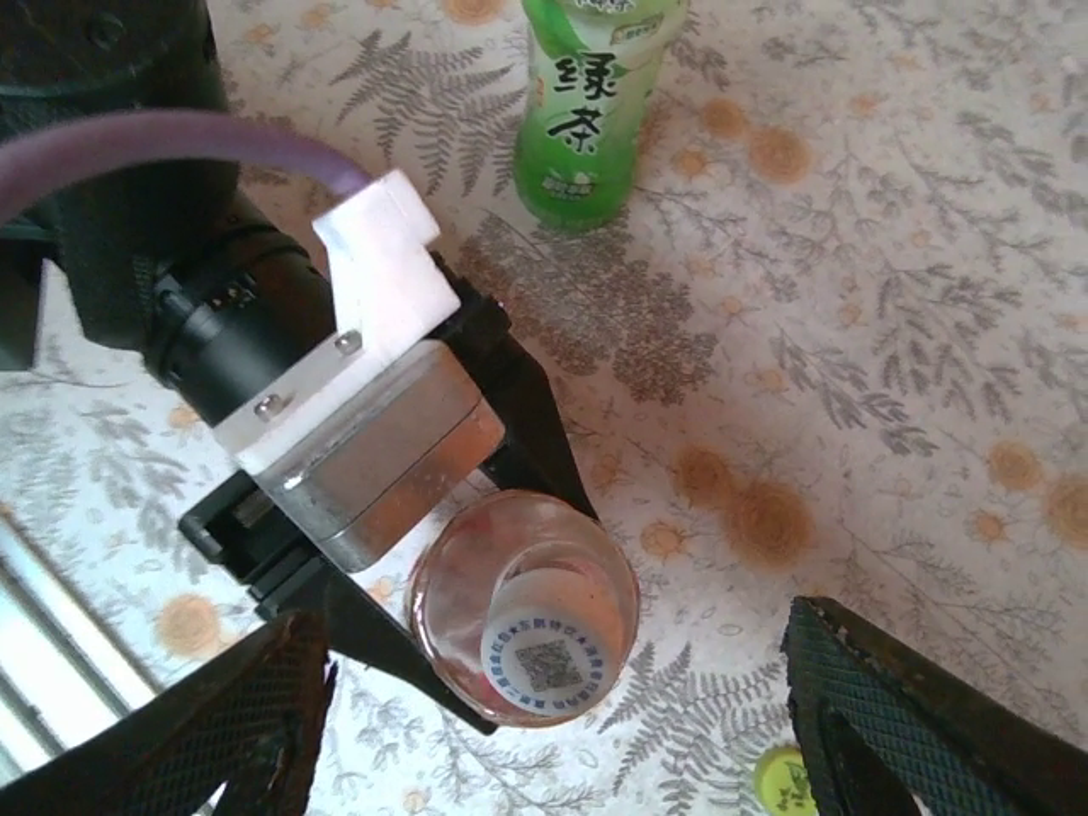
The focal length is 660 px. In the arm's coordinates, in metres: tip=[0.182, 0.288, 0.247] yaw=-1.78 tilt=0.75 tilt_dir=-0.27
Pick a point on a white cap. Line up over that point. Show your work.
White cap: pixel (546, 646)
Where the gripper would land: (548, 627)
Offset right in the picture ≈ 0.000 m
Offset up in the picture ≈ -0.004 m
Picture right, in the arm's axes = (cos(yaw), sin(yaw)) = (cos(-1.78), sin(-1.78)) = (-0.208, -0.978)
Picture up, in the arm's axes = (-sin(yaw), cos(yaw)) = (0.978, -0.208)
Move = offset right × picture right + offset up × picture up = 0.000 × (-0.208, -0.978) + (-0.004) × (0.978, -0.208) = (-0.004, 0.001) m
Target = tip + move = (0.182, 0.288) + (-0.004, 0.001) = (0.178, 0.289) m
Distance to move = √((-0.004)² + 0.001²) = 0.004 m
Lined up before moving (within 0.02 m)? 0.004 < 0.02, so yes
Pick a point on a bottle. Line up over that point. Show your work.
Bottle: pixel (522, 594)
Where the gripper would land: (548, 627)
Offset right in the picture ≈ -0.005 m
Offset up in the picture ≈ 0.006 m
Picture right, in the arm's axes = (cos(yaw), sin(yaw)) = (cos(-1.78), sin(-1.78)) = (-0.208, -0.978)
Picture up, in the arm's axes = (-sin(yaw), cos(yaw)) = (0.978, -0.208)
Move = offset right × picture right + offset up × picture up = -0.005 × (-0.208, -0.978) + 0.006 × (0.978, -0.208) = (0.007, 0.004) m
Target = tip + move = (0.182, 0.288) + (0.007, 0.004) = (0.189, 0.292) m
Distance to move = √(0.007² + 0.004²) = 0.008 m
Lined up before moving (within 0.02 m)? 0.008 < 0.02, so yes
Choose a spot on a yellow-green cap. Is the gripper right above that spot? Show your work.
Yellow-green cap: pixel (791, 789)
Where the gripper would land: (548, 627)
Offset right in the picture ≈ 0.119 m
Offset up in the picture ≈ -0.079 m
Picture right, in the arm's axes = (cos(yaw), sin(yaw)) = (cos(-1.78), sin(-1.78)) = (-0.208, -0.978)
Picture up, in the arm's axes = (-sin(yaw), cos(yaw)) = (0.978, -0.208)
Move = offset right × picture right + offset up × picture up = 0.119 × (-0.208, -0.978) + (-0.079) × (0.978, -0.208) = (-0.102, -0.100) m
Target = tip + move = (0.182, 0.288) + (-0.102, -0.100) = (0.080, 0.188) m
Distance to move = √((-0.102)² + (-0.100)²) = 0.143 m
Lined up (within 0.02 m)? 0.143 ≥ 0.02, so no
